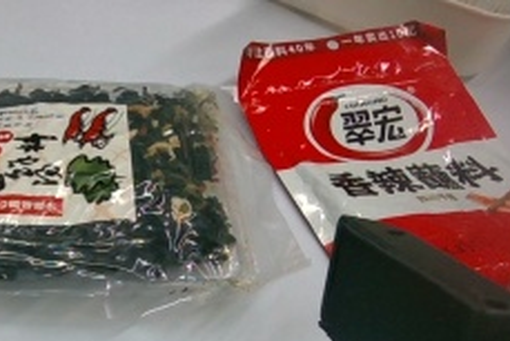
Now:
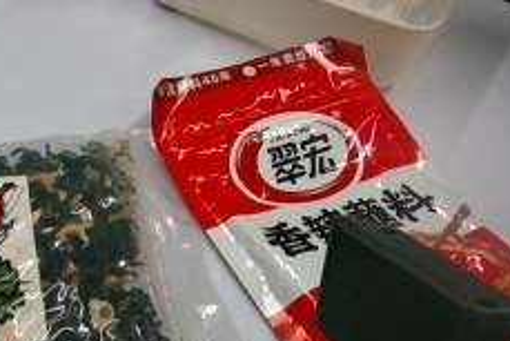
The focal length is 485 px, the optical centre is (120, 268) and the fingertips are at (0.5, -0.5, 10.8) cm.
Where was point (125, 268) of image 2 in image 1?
[204, 182]
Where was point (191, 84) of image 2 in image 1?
[277, 51]
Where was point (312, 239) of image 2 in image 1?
[374, 187]
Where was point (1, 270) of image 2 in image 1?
[100, 166]
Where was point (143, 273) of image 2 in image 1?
[219, 187]
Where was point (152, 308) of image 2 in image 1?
[224, 214]
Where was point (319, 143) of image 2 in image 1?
[391, 114]
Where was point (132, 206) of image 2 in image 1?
[213, 140]
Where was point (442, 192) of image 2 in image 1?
[506, 166]
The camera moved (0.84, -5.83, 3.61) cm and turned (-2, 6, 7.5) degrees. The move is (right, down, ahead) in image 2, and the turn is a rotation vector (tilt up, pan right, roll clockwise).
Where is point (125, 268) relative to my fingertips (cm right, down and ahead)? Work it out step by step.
Match in image 1: (204, 182)
Lens distortion: small
Corrected for the turn = (204, 182) rotated by (2, -6, -7.5) degrees = (140, 159)
Shift in y = 159 - 268 = -109 px
Pixels from centre = 159 - 268 = -109 px
Depth = (focal length * move down - pixels from centre * move ahead) / shift = (485 * (-5.83) - (-109) * 3.61) / (-109) = (-2827.55 - (-393.49)) / (-109) = -2434.06 / (-109) = 22.3 cm
Right of the camera = (x - centre x) * depth / focal length = (125 - 120) * 22.3 / 485 = 0.2 cm
Down from the camera = (y - centre y) * depth / focal length = (268 - 268) * 22.3 / 485 = 0.0 cm
From the fingertips = (right, down, depth) - fingertips = (0.2, 0.0, 22.3) - (0.5, -0.5, 10.8) = (-0.3, 0.5, 11.5) cm
Between the fingers? no
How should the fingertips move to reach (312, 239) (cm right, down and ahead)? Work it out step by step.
Match in image 1: (374, 187)
Lens distortion: small
Corrected for the turn = (374, 187) rotated by (2, -6, -7.5) degrees = (301, 146)
Shift in y = 146 - 239 = -93 px
Pixels from centre = 146 - 268 = -122 px
Depth = (focal length * move down - pixels from centre * move ahead) / shift = (485 * (-5.83) - (-122) * 3.61) / (-93) = (-2827.55 - (-440.42)) / (-93) = -2387.13 / (-93) = 25.7 cm
Right of the camera = (x - centre x) * depth / focal length = (312 - 120) * 25.7 / 485 = 10.2 cm
Down from the camera = (y - centre y) * depth / focal length = (239 - 268) * 25.7 / 485 = -1.5 cm
From the fingertips = (right, down, depth) - fingertips = (10.2, -1.5, 25.7) - (0.5, -0.5, 10.8) = (9.7, -1.0, 14.9) cm
Between the fingers? no
